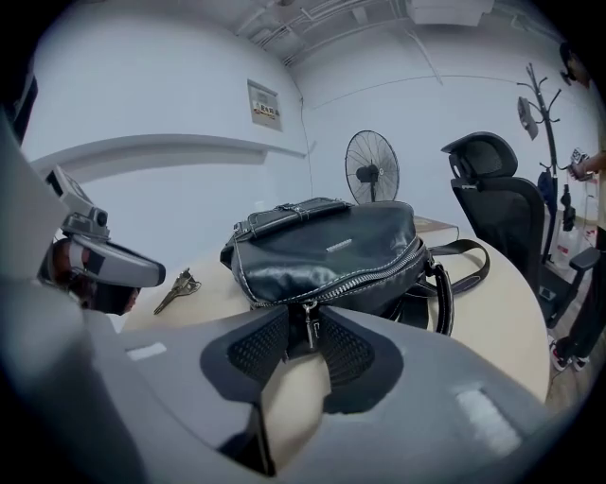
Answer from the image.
Compute the depth of point (328, 182) in camera coordinates.
A) 168.4 cm B) 338.9 cm C) 83.7 cm
A) 168.4 cm
Point (264, 125) and point (328, 182): distance?
A) 316.1 cm B) 174.2 cm C) 573.6 cm D) 96.0 cm
D) 96.0 cm
What is the depth value of point (373, 150)?
A) 117.1 cm B) 72.3 cm
A) 117.1 cm
distance from camera to point (188, 307)?
A) 21.1 cm B) 89.1 cm C) 43.4 cm
A) 21.1 cm
Camera distance of point (176, 292)?
A) 36.3 cm B) 16.6 cm C) 53.7 cm D) 24.6 cm
D) 24.6 cm
I want to know how far point (313, 180) is from the camera.
A) 319.2 cm B) 177.2 cm
B) 177.2 cm
Depth-wise, which is further back, point (257, 350) or point (264, 125)?
A) point (257, 350) B) point (264, 125)
B) point (264, 125)
How far are point (313, 180) and point (188, 307) from each other?
A) 615.1 cm B) 182.3 cm C) 334.8 cm
B) 182.3 cm
